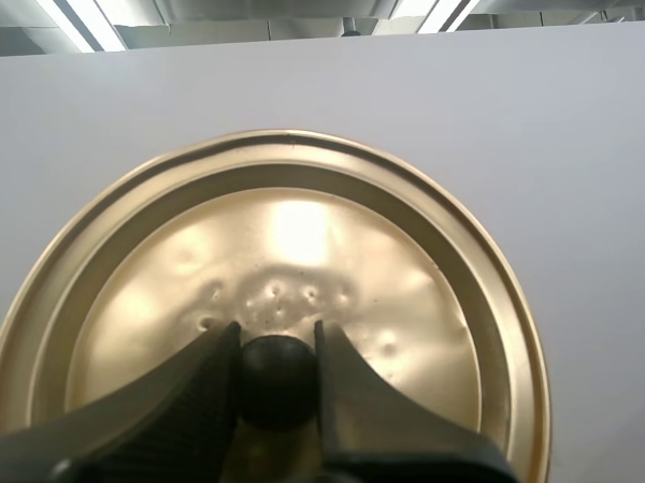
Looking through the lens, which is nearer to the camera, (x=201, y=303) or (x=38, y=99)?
(x=201, y=303)

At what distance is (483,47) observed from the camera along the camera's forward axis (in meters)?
0.412

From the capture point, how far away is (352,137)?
1.287 ft

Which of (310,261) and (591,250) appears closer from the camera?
(310,261)

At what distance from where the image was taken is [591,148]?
424 millimetres

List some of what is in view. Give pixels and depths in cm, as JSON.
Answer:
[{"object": "gold lid", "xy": [401, 290], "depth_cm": 15.2}]

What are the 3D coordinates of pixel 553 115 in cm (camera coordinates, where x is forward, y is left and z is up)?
(41.9, -23.4, 12.9)

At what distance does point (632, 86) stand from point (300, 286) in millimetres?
471

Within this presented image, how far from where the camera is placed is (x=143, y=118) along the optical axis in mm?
374

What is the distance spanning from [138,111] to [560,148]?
41.2cm

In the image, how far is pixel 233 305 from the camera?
0.473ft

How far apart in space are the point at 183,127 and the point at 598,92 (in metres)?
0.418

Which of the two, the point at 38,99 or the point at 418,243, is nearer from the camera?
the point at 418,243

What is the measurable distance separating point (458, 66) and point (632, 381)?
1.218 feet

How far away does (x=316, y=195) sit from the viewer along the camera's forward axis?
16.0cm

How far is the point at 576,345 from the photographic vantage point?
42.3 cm

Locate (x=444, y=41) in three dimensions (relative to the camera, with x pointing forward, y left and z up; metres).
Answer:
(0.409, -0.121, 0.199)

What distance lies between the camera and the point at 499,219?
16.19 inches
